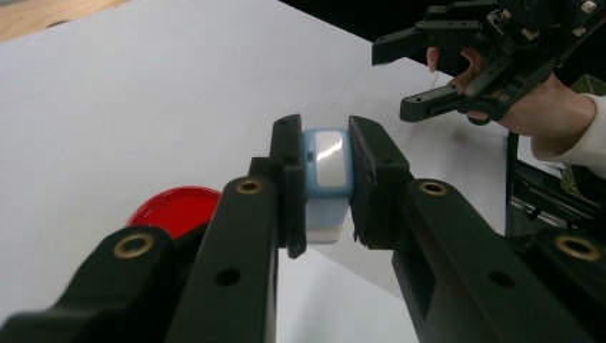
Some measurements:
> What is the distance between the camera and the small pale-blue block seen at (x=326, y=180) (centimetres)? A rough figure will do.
10
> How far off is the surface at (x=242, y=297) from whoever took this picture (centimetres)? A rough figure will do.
5
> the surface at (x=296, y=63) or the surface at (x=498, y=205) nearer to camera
surface at (x=498, y=205)
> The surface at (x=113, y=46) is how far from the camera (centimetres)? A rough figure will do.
33
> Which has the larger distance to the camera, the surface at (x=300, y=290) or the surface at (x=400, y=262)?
surface at (x=300, y=290)
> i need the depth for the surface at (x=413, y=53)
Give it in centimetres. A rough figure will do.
27
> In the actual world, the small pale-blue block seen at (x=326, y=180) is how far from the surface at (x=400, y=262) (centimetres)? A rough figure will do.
3
